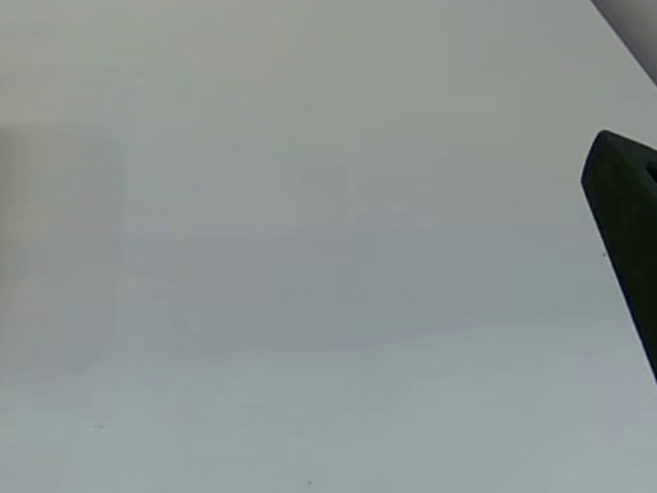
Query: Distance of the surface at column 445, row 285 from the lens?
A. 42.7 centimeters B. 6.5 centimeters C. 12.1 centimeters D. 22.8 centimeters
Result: A. 42.7 centimeters
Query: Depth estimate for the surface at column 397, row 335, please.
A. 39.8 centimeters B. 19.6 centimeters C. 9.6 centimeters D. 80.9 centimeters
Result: A. 39.8 centimeters
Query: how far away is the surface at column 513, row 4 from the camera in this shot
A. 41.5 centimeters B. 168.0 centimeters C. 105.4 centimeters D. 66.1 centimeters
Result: D. 66.1 centimeters
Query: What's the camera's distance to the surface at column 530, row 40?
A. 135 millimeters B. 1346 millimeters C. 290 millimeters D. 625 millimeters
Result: D. 625 millimeters
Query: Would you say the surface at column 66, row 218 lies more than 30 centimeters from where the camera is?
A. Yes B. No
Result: A. Yes
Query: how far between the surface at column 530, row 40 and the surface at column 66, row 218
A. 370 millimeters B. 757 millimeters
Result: A. 370 millimeters
